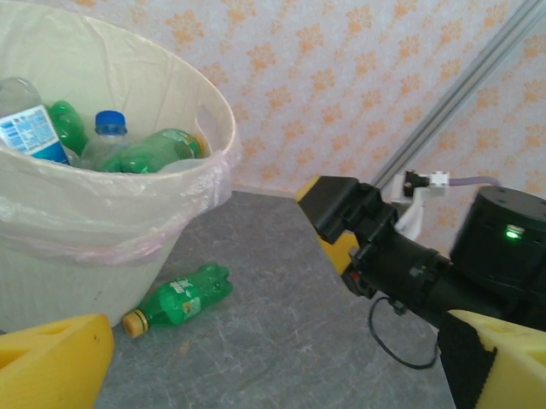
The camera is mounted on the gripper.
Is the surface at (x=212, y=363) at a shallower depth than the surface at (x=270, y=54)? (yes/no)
Yes.
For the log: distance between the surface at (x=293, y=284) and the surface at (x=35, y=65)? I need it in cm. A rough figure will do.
Somewhere around 51 centimeters.
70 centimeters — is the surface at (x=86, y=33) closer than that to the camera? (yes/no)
Yes.
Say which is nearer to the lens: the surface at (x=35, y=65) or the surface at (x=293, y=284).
The surface at (x=35, y=65) is nearer the lens.
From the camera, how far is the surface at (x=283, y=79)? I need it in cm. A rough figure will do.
65 centimeters.
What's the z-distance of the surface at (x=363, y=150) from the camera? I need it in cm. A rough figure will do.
Close to 87 centimeters.
